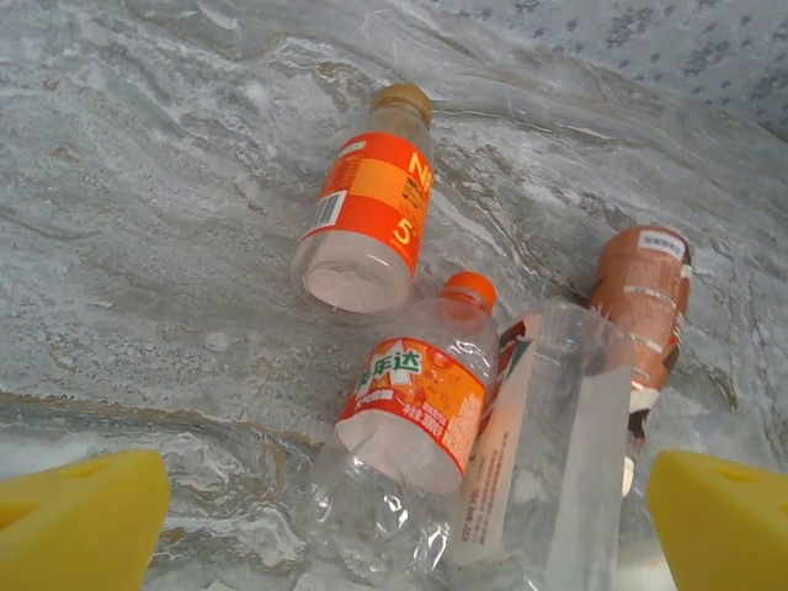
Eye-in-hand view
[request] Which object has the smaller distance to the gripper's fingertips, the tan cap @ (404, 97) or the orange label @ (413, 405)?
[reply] orange label
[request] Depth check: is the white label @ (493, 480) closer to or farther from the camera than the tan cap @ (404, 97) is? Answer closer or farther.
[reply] closer
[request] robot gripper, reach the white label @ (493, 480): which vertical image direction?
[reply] down
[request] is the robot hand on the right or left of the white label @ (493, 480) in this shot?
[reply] left
